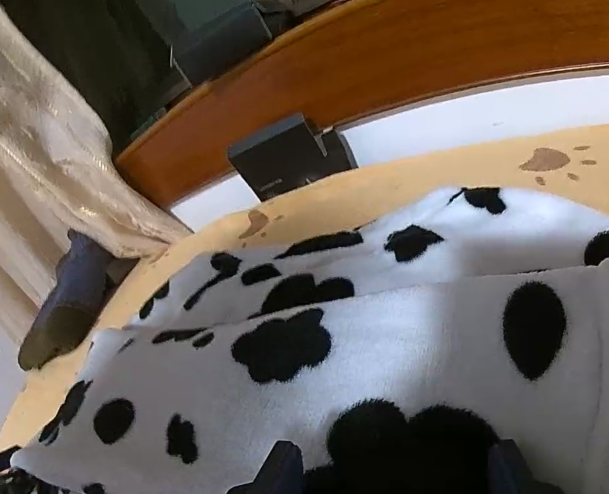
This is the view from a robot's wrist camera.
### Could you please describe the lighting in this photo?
Dim, with some brighter patches

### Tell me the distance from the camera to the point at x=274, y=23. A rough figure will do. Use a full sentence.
The distance from the camera to the point at x=274, y=23 is 366 mm.

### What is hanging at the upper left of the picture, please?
It is a pale, slightly shiny curtain.

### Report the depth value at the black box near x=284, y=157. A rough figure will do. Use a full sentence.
In camera coordinates, the black box near x=284, y=157 has a depth of 425 mm.

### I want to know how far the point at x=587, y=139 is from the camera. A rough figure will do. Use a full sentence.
The camera sees the point at x=587, y=139 at a depth of 260 mm.

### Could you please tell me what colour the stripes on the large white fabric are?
The white fabric doesn't have stripes; it has black spots and blotches.

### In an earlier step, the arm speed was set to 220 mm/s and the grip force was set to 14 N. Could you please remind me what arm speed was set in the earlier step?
The arm speed was set to 220 mm/s.

